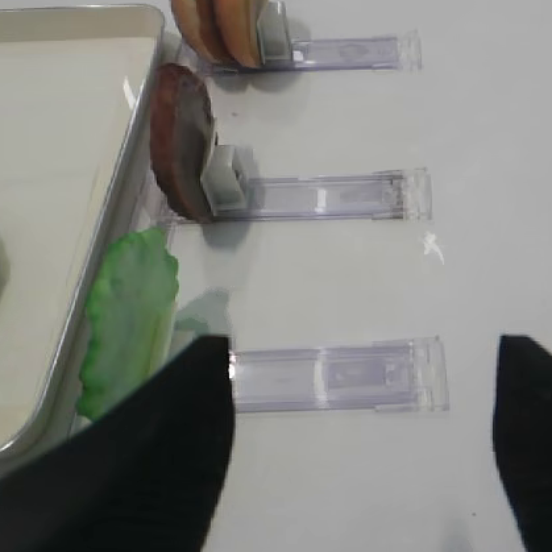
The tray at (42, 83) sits 379 mm from the gripper's fingertips.
